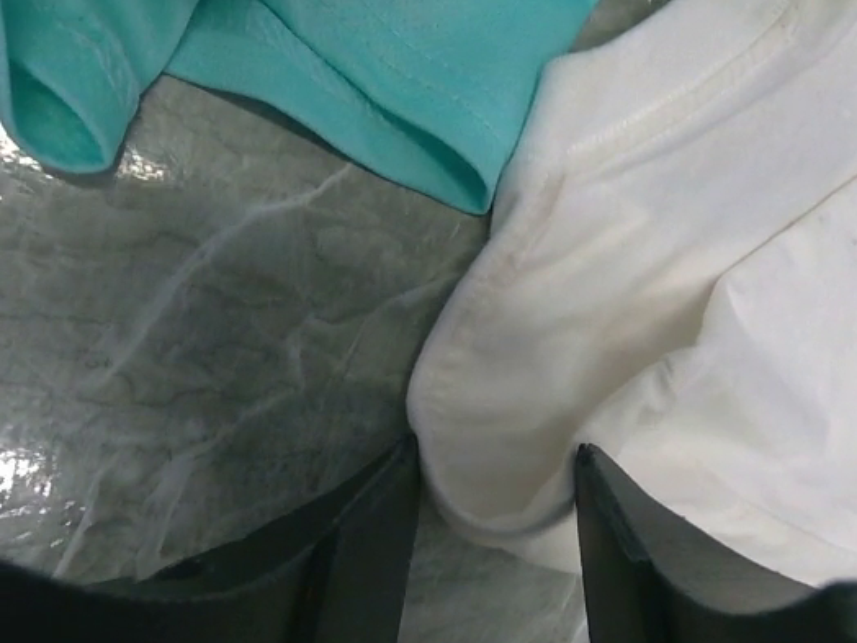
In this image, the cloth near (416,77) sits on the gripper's left.
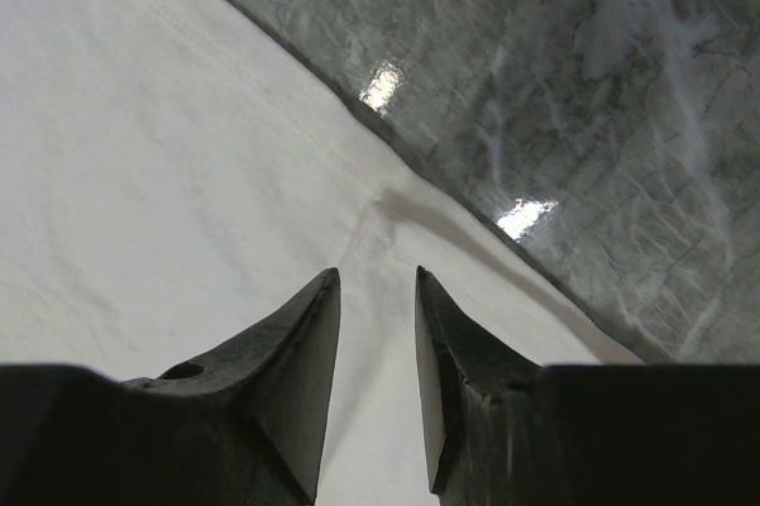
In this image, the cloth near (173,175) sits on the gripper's left.
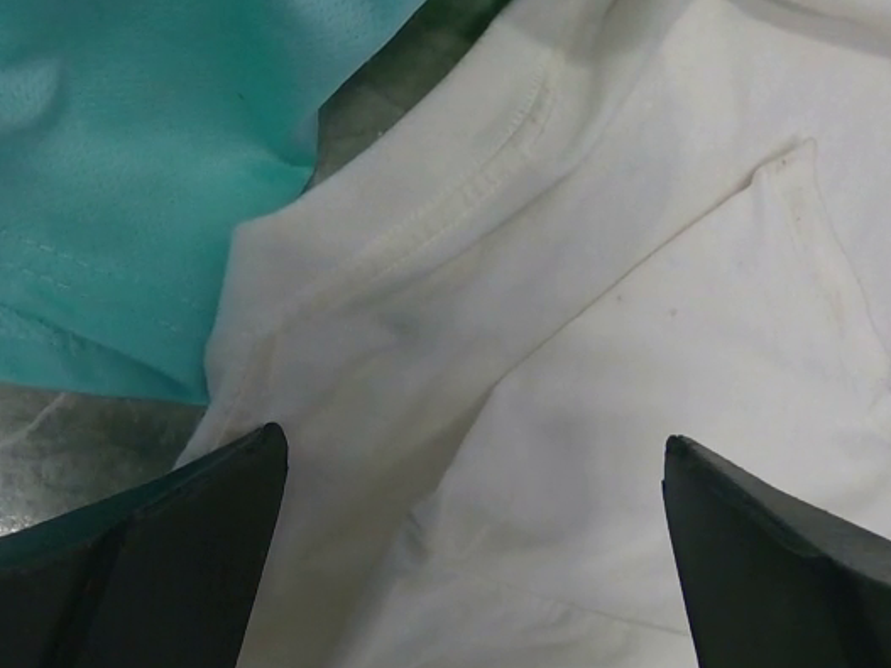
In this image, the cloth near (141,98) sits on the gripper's left.
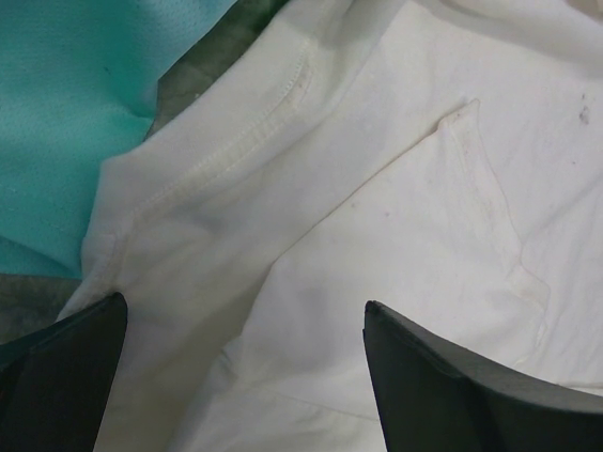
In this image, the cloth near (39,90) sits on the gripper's left.
